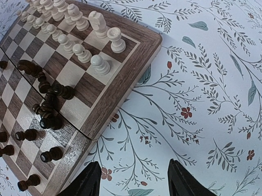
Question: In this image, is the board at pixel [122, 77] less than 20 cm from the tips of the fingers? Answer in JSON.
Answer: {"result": true}

